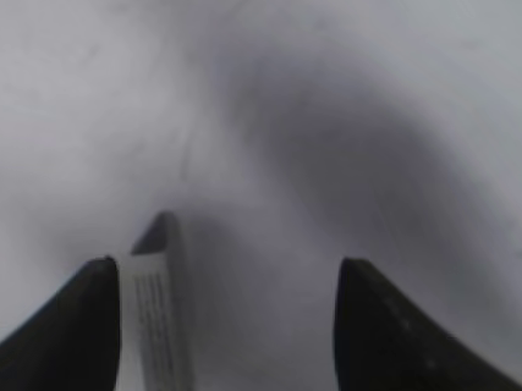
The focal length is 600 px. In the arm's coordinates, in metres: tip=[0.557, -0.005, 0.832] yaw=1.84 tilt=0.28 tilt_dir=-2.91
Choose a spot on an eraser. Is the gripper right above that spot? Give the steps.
Eraser: at (159, 341)
Where the gripper would land: (219, 225)
Gap right in the picture: about -0.017 m
Gap up in the picture: about -0.031 m
Picture right, in the arm's axes = (cos(yaw), sin(yaw)) = (cos(1.84), sin(1.84)) = (-0.266, 0.964)
Picture up, in the arm's axes = (-sin(yaw), cos(yaw)) = (-0.964, -0.266)
Move = gap right * picture right + gap up * picture up = -0.017 * (-0.266, 0.964) + (-0.031) * (-0.964, -0.266) = (0.034, -0.008) m
Target = tip + move = (0.557, -0.005) + (0.034, -0.008) = (0.591, -0.013) m
Distance to move = sqrt(0.034^2 + (-0.008)^2) = 0.035 m
Lined up (within 0.02 m)? 0.035 >= 0.02, so no
